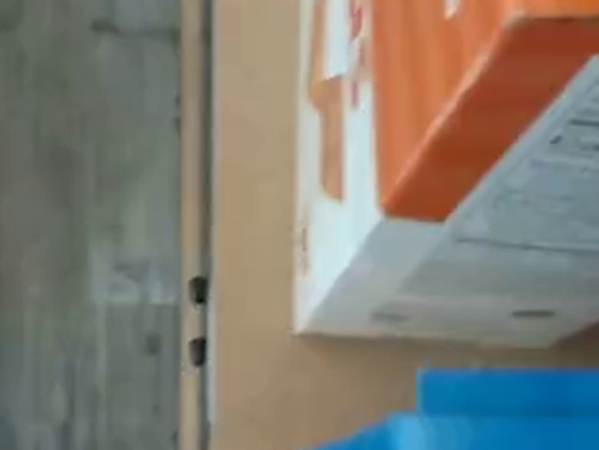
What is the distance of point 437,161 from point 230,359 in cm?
16.3

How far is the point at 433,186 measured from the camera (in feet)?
0.58

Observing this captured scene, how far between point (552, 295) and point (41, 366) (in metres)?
0.83

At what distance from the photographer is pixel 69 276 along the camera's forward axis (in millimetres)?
1045

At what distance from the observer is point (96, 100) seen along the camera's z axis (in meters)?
1.09

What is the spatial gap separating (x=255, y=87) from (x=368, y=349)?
0.275 feet

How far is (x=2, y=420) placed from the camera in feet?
3.30

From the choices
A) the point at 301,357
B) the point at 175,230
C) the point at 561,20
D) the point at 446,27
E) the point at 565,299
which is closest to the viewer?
the point at 561,20

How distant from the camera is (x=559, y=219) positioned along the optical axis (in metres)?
0.19

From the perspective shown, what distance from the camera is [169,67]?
1110 mm

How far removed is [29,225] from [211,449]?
2.549 feet

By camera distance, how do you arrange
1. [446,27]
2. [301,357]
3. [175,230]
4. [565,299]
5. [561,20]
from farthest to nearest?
[175,230] > [301,357] > [565,299] > [446,27] > [561,20]

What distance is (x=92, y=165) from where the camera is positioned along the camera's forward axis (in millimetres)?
1075

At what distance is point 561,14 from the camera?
120 mm

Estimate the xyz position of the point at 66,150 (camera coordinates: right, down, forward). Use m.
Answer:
(-0.216, -0.069, 1.076)

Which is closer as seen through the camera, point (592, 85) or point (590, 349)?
point (592, 85)

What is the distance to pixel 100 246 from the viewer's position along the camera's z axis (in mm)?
1056

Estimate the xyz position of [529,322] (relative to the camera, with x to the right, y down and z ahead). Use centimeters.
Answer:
(5.7, 2.4, 28.2)

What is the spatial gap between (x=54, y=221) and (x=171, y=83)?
173 millimetres

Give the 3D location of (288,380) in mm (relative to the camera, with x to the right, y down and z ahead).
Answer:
(-3, 43, 317)

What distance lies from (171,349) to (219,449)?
735mm
